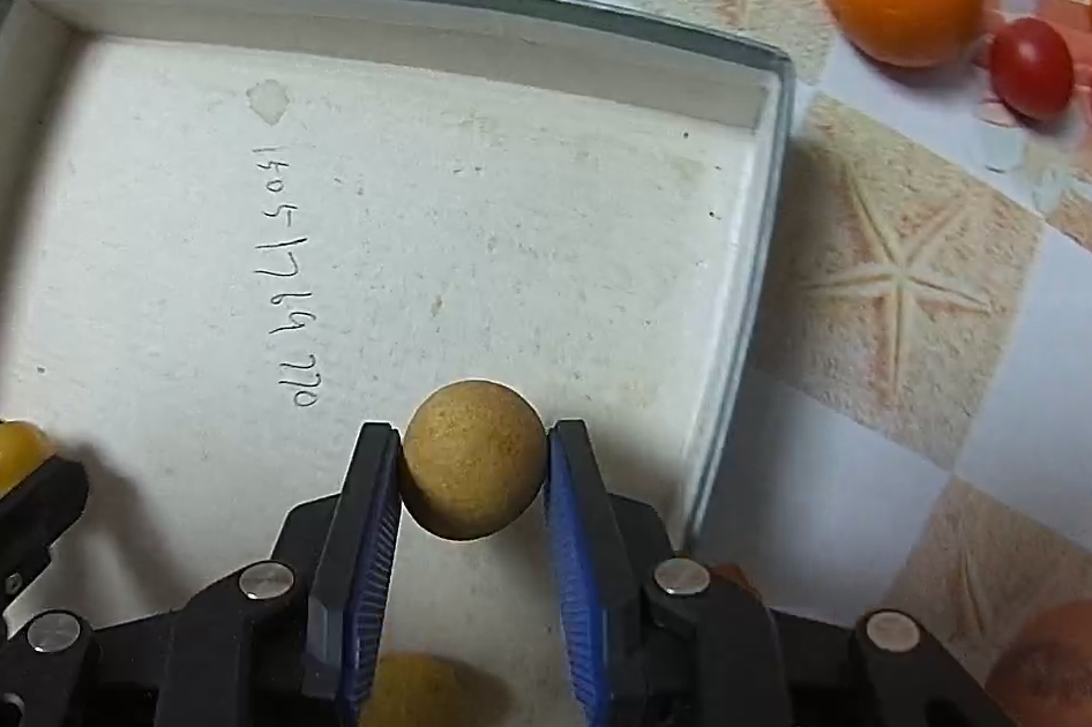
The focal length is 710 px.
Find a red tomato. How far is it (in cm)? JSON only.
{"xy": [1034, 70], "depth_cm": 11.6}
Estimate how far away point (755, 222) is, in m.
0.119
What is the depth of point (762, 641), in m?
0.063
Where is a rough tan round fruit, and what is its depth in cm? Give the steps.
Pixel: (476, 435)
Edge pixels: (471, 538), (476, 379)
Apparent size = √((476 - 471)² + (538 - 379)²) = 159 px
Physical size ≈ 2.6 cm
Depth = focal length · physical size / apparent size = 710 · 2.6 / 159 = 11.6 cm
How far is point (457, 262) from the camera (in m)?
0.152
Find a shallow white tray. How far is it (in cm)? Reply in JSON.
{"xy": [521, 190], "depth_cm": 15.2}
